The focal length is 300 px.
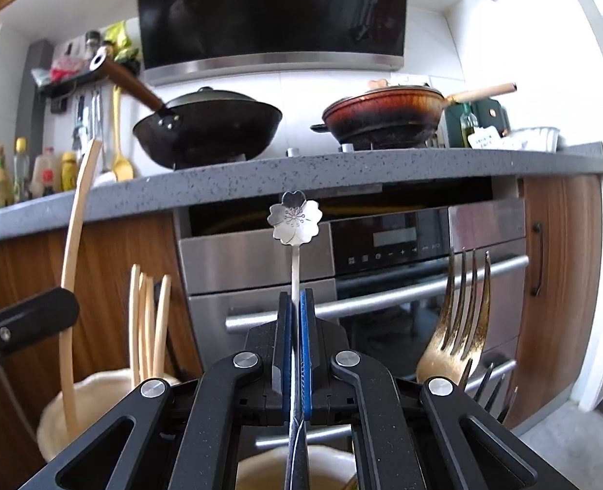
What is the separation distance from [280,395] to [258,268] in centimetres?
31.7

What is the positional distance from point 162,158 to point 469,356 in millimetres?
651

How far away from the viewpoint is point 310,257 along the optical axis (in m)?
0.393

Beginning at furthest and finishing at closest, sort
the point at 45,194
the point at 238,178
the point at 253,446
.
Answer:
the point at 45,194
the point at 253,446
the point at 238,178

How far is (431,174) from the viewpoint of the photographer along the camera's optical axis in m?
0.378

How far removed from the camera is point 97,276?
0.347 meters

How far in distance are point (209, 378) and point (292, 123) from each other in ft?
3.103

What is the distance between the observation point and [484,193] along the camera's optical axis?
0.520 meters

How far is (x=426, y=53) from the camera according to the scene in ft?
3.136

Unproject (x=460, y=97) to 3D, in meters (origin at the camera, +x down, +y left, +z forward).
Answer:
(-0.351, -0.387, 0.587)

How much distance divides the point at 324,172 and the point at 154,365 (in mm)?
285

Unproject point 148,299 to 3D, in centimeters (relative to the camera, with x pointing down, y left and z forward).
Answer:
(3.0, 8.1, 14.3)

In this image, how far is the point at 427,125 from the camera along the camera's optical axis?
0.618m

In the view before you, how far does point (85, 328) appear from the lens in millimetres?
352

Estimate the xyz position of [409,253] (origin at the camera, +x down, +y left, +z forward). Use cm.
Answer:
(1.4, -15.6, 41.6)

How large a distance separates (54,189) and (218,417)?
100.3 centimetres

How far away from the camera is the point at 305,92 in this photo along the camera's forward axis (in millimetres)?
908

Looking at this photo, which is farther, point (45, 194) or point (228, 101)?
point (45, 194)

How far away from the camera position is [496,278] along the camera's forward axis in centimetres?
45.0

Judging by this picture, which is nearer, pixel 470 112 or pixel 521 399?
pixel 521 399

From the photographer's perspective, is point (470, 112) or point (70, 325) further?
point (470, 112)

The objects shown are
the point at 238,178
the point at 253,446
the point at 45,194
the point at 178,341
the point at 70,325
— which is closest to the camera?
the point at 70,325

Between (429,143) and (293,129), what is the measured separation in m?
0.437
